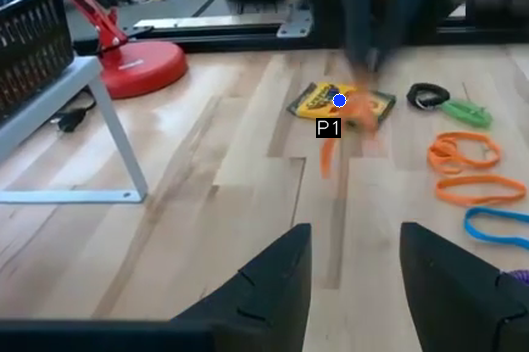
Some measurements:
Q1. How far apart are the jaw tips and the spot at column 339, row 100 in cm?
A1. ~37.7 cm

